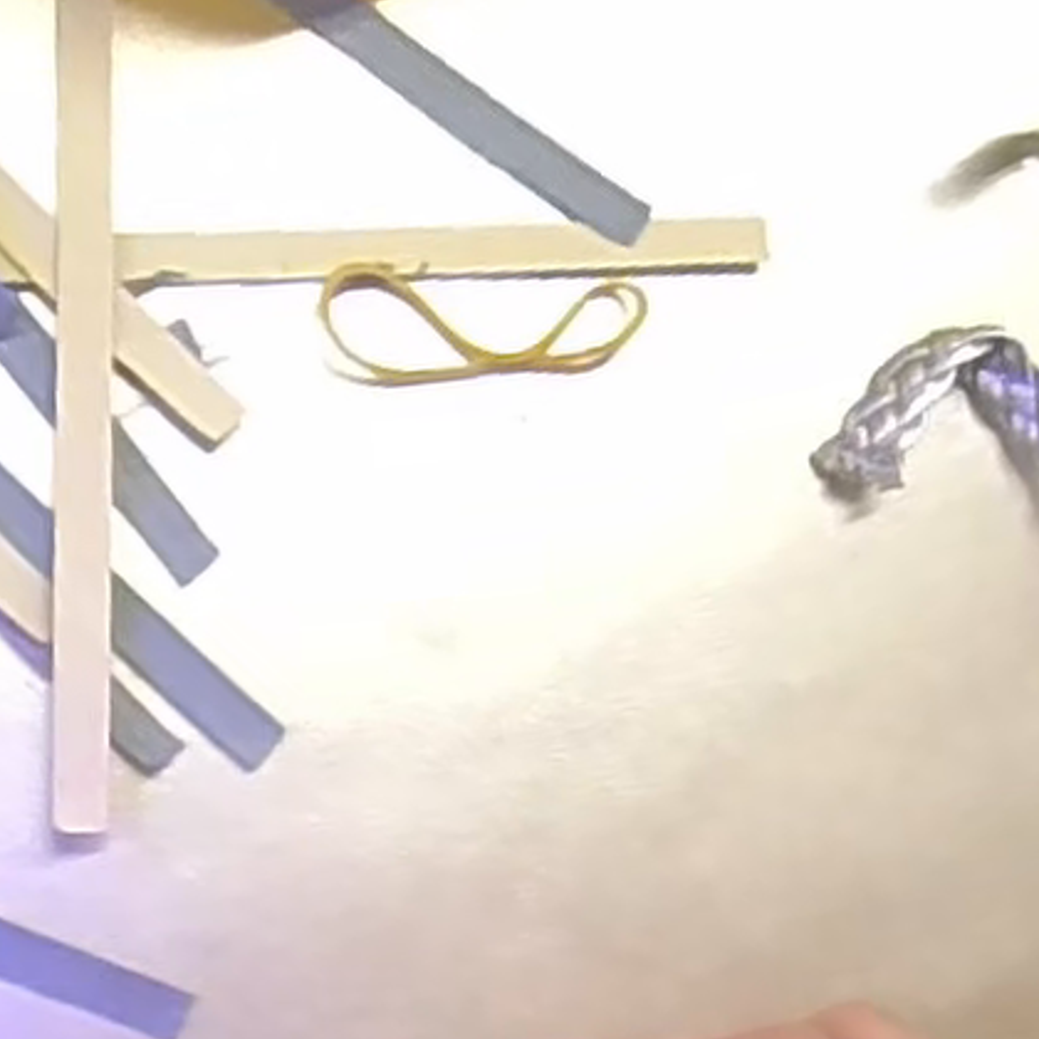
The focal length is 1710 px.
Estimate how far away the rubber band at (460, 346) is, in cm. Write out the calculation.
Endpoints: (316, 311), (643, 327)
Actual span ≈ 5.3 cm
Span in the image = sqrt((643 - 316)^2 + (327 - 311)^2) = 327 px
Distance from the camera = focal length * actual span / span in the image = 1710 * 5.3 / 327 = 27.7 cm
